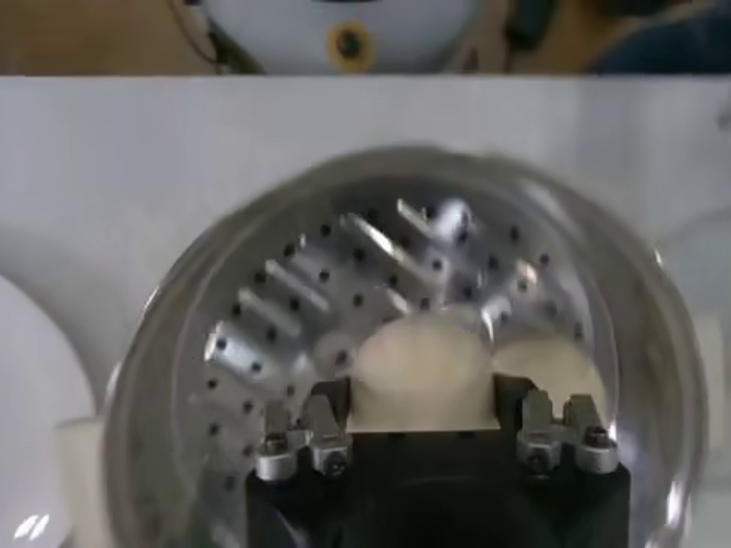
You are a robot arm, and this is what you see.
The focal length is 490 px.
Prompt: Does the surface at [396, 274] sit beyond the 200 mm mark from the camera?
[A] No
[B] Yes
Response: B

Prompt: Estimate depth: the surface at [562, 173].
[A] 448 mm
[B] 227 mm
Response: A

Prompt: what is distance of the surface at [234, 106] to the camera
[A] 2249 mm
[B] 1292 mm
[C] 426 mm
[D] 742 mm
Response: C

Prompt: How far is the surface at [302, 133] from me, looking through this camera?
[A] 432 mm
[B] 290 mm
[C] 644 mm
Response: A

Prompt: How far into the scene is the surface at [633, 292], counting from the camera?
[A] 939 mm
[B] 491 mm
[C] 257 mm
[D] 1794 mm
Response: C

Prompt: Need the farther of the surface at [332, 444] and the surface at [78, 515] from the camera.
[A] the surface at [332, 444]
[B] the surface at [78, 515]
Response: B

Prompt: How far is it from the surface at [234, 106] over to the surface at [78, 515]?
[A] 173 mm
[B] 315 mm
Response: B

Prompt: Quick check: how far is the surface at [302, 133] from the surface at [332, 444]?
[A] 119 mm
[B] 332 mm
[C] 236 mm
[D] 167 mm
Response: B

